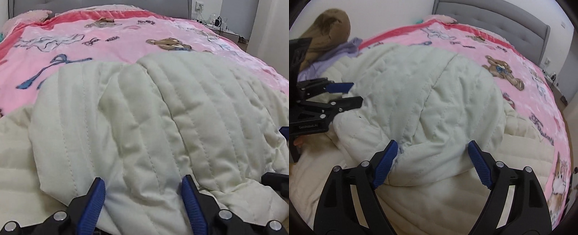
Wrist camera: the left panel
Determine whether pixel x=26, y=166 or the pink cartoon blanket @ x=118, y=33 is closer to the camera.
pixel x=26, y=166
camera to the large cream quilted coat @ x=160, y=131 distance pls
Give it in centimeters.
11.3 cm
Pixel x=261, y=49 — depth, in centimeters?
203.7 cm
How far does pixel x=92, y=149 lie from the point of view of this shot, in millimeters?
107 mm
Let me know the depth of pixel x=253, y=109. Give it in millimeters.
139 mm
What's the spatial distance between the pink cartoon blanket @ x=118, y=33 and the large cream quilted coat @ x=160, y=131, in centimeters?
63.2 cm
